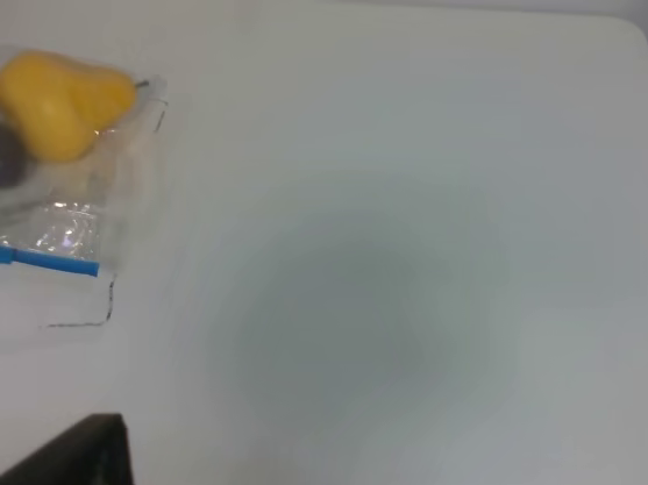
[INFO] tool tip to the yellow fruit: 44 centimeters.
